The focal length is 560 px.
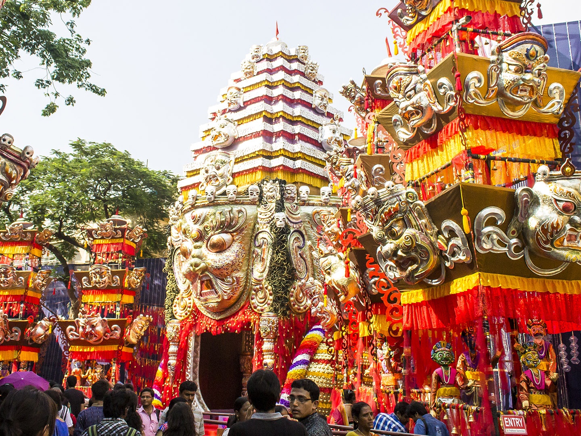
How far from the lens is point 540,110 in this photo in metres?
8.82

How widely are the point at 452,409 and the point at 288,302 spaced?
7.09m

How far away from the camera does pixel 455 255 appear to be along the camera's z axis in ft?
25.6

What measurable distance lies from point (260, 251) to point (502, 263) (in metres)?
7.90

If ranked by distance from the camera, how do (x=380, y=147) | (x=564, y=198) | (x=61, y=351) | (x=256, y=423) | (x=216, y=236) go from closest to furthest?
1. (x=256, y=423)
2. (x=564, y=198)
3. (x=380, y=147)
4. (x=216, y=236)
5. (x=61, y=351)

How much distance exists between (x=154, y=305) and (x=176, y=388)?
7.31 meters

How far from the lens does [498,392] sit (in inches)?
358

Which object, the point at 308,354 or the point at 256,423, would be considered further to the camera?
the point at 308,354

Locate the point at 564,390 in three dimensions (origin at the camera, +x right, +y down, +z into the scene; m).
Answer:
(5.33, 3.35, 11.12)

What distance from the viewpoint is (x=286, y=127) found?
1706cm

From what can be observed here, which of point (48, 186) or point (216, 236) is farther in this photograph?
point (48, 186)

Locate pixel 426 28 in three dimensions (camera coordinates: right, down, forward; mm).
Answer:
(2533, -3550, 10552)

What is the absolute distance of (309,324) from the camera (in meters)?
14.7

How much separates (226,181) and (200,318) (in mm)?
3805

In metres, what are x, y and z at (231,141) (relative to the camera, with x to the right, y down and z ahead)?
(-1.84, -2.39, 17.26)

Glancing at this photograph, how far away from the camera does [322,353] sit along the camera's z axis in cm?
1175

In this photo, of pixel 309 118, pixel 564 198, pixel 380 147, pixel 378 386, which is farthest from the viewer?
pixel 309 118

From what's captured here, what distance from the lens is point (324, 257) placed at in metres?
12.0

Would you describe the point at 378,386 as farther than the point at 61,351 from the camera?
No

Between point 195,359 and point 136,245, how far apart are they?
7097 millimetres

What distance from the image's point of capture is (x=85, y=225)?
2091 cm

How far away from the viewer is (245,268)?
575 inches

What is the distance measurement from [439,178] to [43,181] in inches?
748
